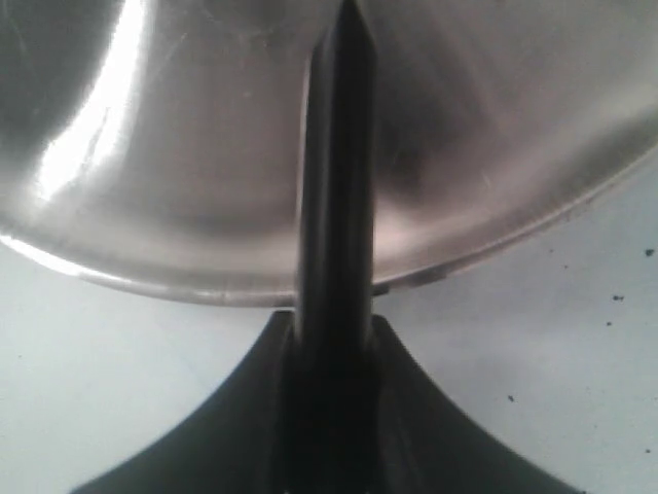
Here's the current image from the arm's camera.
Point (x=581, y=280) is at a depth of 13 cm.
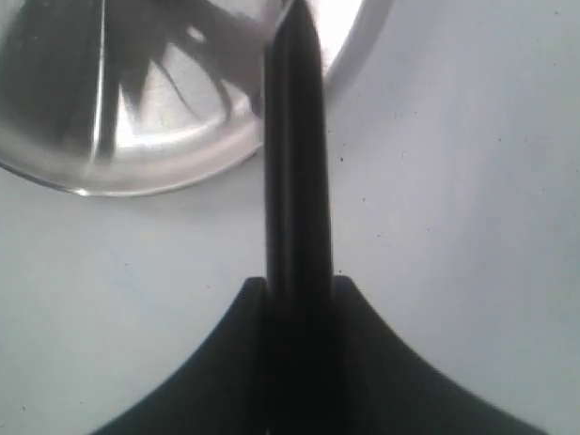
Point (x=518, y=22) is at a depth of 20 cm.
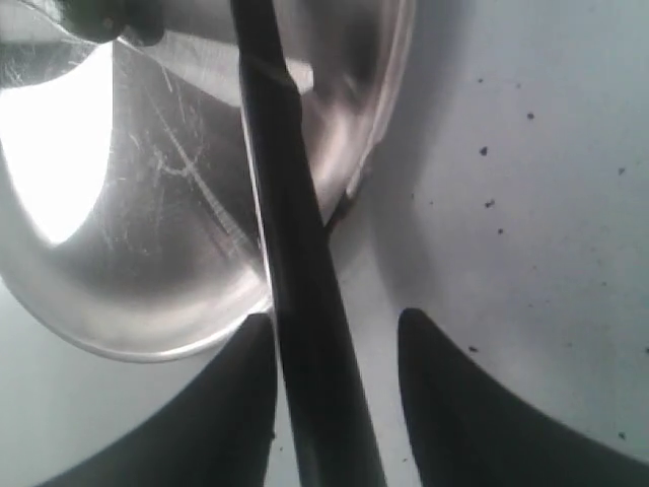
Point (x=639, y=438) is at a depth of 12 cm.
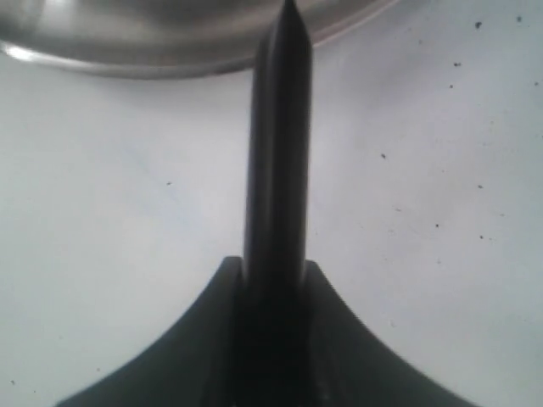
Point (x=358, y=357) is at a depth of 7 cm.
